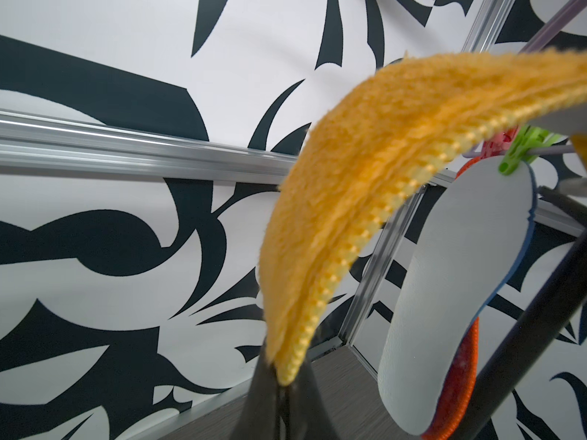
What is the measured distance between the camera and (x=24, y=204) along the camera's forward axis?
191mm

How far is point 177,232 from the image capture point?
28.6cm

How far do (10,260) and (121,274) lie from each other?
0.089 metres

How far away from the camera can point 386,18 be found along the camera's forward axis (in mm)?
327

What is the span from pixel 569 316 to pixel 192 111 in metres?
0.353

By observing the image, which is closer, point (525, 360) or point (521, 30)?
point (525, 360)

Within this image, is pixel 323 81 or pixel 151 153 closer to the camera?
pixel 151 153

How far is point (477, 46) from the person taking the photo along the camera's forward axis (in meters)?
0.459

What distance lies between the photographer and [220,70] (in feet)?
0.768

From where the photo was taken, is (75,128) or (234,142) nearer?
(75,128)

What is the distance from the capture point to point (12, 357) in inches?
9.18

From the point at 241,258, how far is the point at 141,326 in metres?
0.151

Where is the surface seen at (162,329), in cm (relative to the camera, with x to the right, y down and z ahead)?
(-18.1, 14.0, 33.1)

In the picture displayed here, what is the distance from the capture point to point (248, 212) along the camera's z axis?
338 millimetres

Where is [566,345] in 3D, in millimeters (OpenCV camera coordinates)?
(419, 181, 412)

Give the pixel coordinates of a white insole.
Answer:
[452,285]

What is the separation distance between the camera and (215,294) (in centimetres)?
36.5

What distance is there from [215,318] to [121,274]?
165mm
